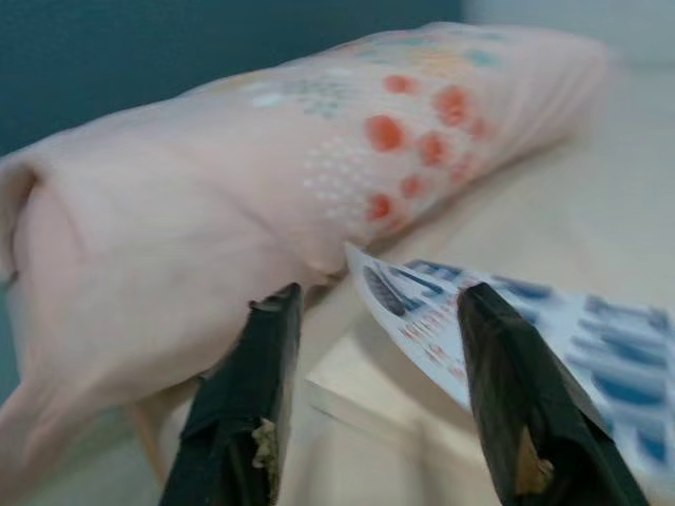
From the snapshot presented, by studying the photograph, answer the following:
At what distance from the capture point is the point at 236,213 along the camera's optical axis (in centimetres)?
25.3

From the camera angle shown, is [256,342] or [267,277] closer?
[256,342]

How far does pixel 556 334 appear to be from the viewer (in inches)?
8.71

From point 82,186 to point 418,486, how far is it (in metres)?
0.22

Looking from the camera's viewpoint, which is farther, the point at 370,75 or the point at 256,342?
the point at 370,75

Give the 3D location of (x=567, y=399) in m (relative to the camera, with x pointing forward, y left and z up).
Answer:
(0.067, -0.037, -0.024)

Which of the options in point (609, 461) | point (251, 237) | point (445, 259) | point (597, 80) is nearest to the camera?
point (609, 461)

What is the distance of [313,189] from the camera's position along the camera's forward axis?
28.2 centimetres

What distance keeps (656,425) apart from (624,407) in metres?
0.01

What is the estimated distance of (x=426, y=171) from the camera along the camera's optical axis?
1.094ft

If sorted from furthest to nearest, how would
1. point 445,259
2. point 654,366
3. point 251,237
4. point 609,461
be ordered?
1. point 445,259
2. point 251,237
3. point 654,366
4. point 609,461

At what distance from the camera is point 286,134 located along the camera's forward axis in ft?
0.95

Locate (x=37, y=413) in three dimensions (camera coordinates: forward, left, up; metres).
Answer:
(0.201, 0.140, -0.078)

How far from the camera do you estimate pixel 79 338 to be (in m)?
0.21

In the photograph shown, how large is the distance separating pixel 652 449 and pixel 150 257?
235 millimetres

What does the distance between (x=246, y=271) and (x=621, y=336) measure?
20.3 centimetres

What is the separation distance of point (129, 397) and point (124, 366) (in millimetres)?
25

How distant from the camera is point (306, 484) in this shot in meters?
0.19

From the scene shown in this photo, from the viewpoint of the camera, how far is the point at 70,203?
0.739 ft

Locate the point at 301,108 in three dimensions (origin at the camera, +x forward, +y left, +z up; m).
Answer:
(0.308, 0.025, 0.099)

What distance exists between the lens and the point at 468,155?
14.21 inches

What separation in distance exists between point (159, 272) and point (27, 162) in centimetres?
11.8

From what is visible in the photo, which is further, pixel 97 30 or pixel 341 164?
pixel 97 30
